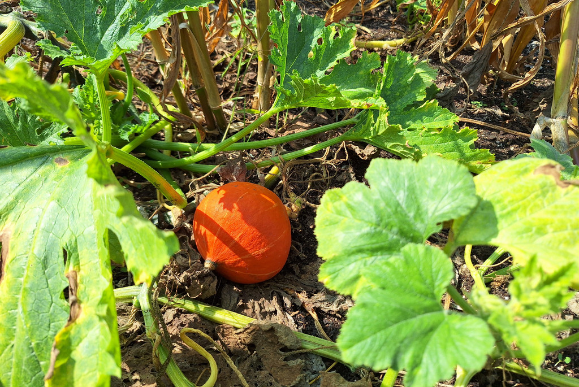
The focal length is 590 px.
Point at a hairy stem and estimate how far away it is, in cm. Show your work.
Location: (146, 174)
Opposite edges: (104, 143), (186, 203)
Apparent size = √((186 - 104)² + (203 - 143)²) = 102 px
Physical size ≈ 16.7 cm
Distance from the camera = focal length × physical size / apparent size = 590 × 16.7 / 102 = 96.6 cm
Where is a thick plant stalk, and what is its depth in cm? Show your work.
Location: (204, 65)
Opposite edges: (188, 11), (224, 130)
Apparent size = √((224 - 188)² + (130 - 11)²) = 124 px
Physical size ≈ 25.3 cm
Distance from the camera = focal length × physical size / apparent size = 590 × 25.3 / 124 = 120.4 cm
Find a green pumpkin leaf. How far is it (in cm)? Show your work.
Location: (387, 215)
Opposite edges: (319, 270), (463, 166)
Apparent size = √((463 - 319)² + (270 - 166)²) = 178 px
Physical size ≈ 22.1 cm
Distance from the camera = focal length × physical size / apparent size = 590 × 22.1 / 178 = 73.3 cm
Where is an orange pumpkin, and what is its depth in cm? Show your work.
Location: (242, 233)
Opposite edges: (214, 190), (271, 276)
Apparent size = √((271 - 214)² + (276 - 190)²) = 103 px
Physical size ≈ 18.4 cm
Distance from the camera = focal length × physical size / apparent size = 590 × 18.4 / 103 = 105.4 cm
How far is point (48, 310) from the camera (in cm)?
83.2
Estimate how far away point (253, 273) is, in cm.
105.1
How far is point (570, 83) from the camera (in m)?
1.09
